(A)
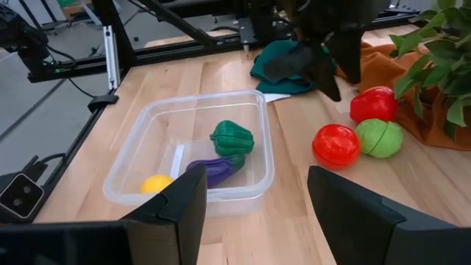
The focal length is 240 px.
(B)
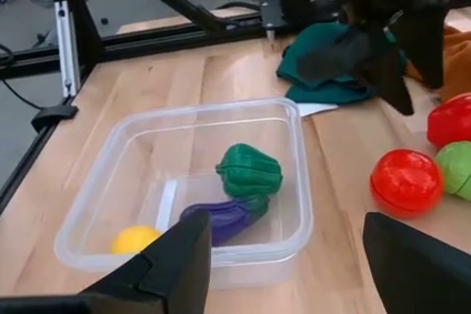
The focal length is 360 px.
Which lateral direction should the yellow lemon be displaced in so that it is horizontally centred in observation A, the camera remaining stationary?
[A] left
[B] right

B

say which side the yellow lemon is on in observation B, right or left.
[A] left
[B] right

A

